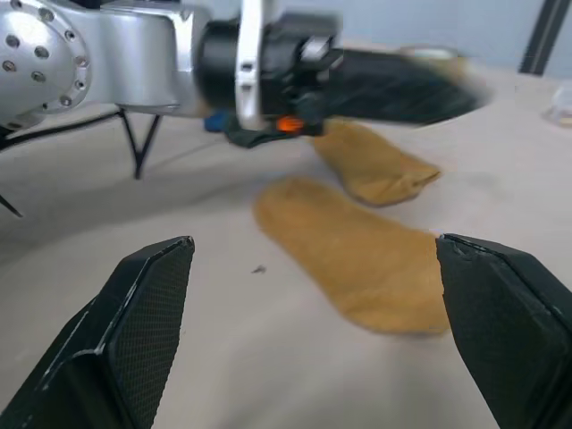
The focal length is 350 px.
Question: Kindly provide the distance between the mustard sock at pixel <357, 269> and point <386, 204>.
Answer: Roughly 8.6 cm.

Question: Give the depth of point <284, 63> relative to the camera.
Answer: Roughly 17.1 cm from the viewpoint.

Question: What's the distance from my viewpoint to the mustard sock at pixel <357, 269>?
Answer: It's about 22.2 cm away.

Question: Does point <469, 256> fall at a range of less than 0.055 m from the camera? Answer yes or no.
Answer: No.

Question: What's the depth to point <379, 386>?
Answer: About 15.8 cm.

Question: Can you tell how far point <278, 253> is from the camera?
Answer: 24.5 cm.

